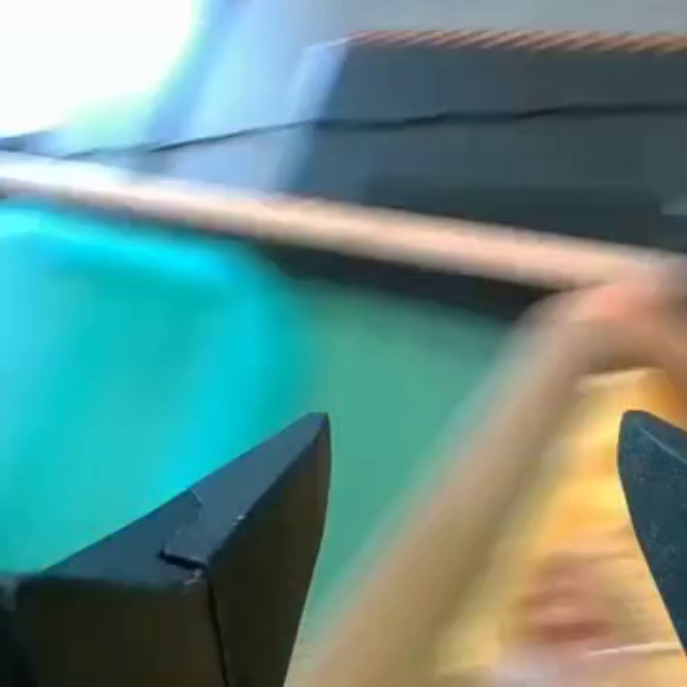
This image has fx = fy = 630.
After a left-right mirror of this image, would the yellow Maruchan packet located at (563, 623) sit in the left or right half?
left
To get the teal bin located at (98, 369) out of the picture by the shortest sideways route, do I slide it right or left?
left
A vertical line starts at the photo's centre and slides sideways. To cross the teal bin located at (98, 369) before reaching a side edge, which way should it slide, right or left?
left
